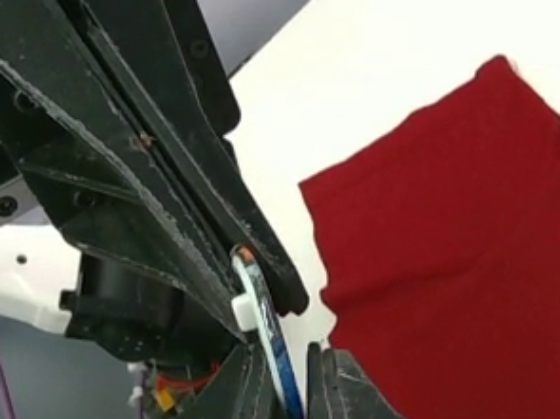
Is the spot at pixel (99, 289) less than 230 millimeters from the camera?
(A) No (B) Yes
A
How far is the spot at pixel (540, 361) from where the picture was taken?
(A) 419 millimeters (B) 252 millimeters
A
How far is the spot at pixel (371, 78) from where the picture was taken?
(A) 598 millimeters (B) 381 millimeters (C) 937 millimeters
A
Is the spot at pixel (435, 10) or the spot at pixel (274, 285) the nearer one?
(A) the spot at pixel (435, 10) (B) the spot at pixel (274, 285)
B
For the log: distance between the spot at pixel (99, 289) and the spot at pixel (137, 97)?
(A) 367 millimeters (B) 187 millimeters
A
